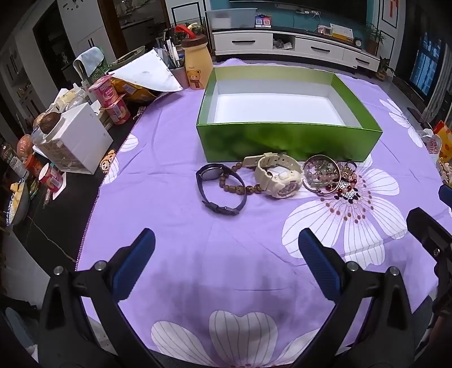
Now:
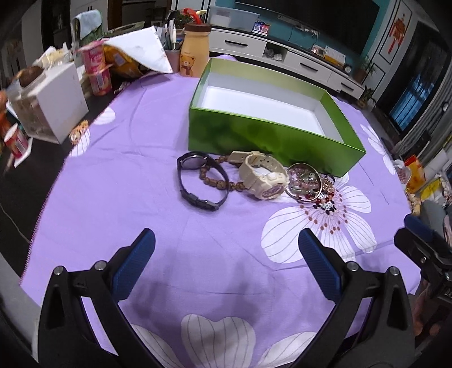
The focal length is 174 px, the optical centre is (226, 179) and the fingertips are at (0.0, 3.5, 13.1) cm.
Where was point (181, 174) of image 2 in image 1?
[202, 185]
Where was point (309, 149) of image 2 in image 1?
[325, 139]
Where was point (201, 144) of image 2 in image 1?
[219, 154]
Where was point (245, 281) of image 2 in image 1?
[268, 278]
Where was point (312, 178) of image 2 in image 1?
[330, 168]
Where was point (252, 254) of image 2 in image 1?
[274, 252]
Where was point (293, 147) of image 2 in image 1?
[308, 141]
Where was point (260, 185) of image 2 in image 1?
[274, 186]
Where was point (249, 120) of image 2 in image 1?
[258, 125]
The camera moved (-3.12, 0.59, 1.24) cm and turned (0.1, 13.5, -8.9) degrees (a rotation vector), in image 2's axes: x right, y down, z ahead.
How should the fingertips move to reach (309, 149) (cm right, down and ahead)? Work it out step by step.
Match in image 1: (325, 139)
Lens distortion: too large to triangulate
Depth ~ 22.0 cm
Right of the camera ~ 11.6 cm
Down from the camera ~ -4.2 cm
From the fingertips = (right, down, depth) - fingertips = (11.6, -4.2, 22.0) - (0.0, 3.5, 13.1) = (11.6, -7.7, 8.9) cm
Between the fingers? no
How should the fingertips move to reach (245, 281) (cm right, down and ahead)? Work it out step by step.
Match in image 1: (268, 278)
Lens distortion: large, but it mostly cancels out here
With the camera's turn undone = (268, 278) rotated by (-0.1, -13.5, 8.9) degrees = (211, 279)
Shift in x = 211 - 245 = -34 px
Pixels from centre = 211 - 226 = -15 px
Depth = (focal length * move right - pixels from centre * move ahead) / shift = (174 * (-3.12) - (-15) * 1.24) / (-34) = (-542.88 - (-18.6)) / (-34) = -524.28 / (-34) = 15.4 cm
Right of the camera ~ 2.0 cm
Down from the camera ~ 10.4 cm
From the fingertips = (right, down, depth) - fingertips = (2.0, 10.4, 15.4) - (0.0, 3.5, 13.1) = (2.0, 6.9, 2.3) cm
Between the fingers? no
